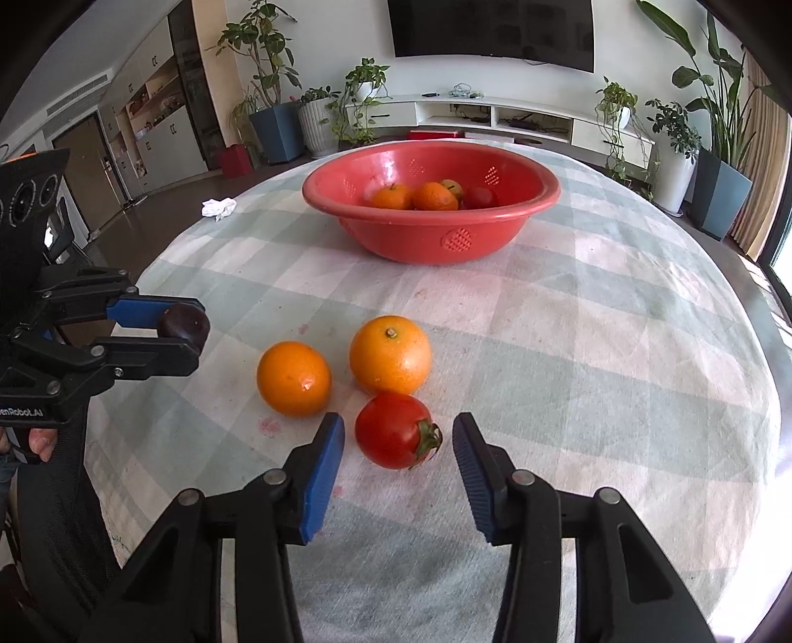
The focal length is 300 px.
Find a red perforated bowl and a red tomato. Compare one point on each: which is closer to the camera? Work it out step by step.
Red perforated bowl: at (339, 188), depth ≈ 23.2 cm
Red tomato: at (397, 434), depth ≈ 10.9 cm
Depths: 10.9 < 23.2
Answer: red tomato
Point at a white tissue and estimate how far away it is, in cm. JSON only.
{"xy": [213, 208], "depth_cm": 31.3}
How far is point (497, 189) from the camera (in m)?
0.247
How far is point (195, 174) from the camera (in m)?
2.583
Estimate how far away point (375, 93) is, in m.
1.585
